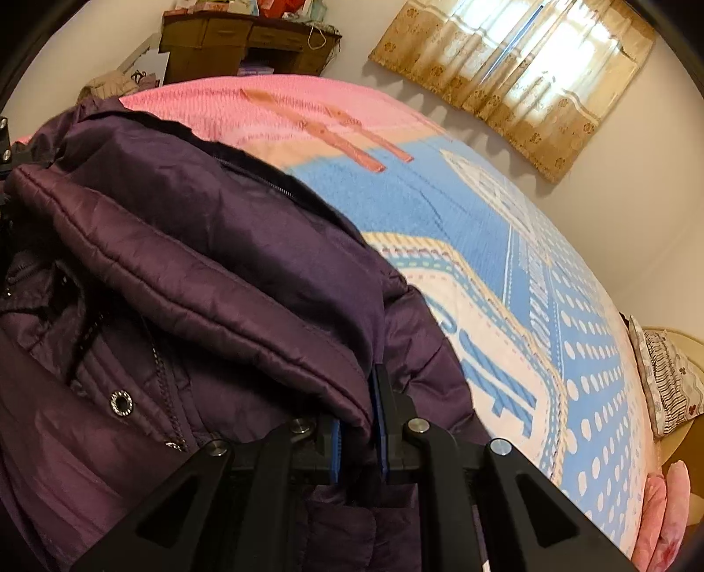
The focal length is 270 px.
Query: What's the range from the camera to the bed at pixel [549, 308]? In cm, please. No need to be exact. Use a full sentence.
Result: From where the picture was taken, the bed at pixel [549, 308] is about 33 cm away.
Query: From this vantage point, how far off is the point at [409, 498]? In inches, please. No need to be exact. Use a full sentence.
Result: In this image, the depth of the point at [409, 498] is roughly 4 in.
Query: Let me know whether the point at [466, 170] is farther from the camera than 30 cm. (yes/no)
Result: Yes
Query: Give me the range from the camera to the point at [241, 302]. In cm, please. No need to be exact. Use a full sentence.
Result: Looking through the camera, the point at [241, 302] is about 8 cm away.
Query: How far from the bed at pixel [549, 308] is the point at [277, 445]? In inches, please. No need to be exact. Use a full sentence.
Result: Measured point to point, the point at [277, 445] and the bed at pixel [549, 308] are 16 in apart.
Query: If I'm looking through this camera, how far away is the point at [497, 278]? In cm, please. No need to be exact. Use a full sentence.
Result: The estimated depth of the point at [497, 278] from the camera is 29 cm.
